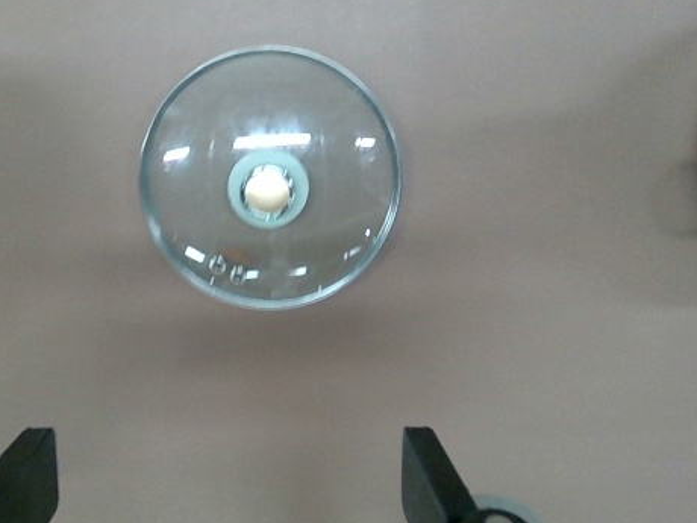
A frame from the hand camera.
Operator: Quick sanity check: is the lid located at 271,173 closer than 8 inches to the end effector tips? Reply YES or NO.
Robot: NO
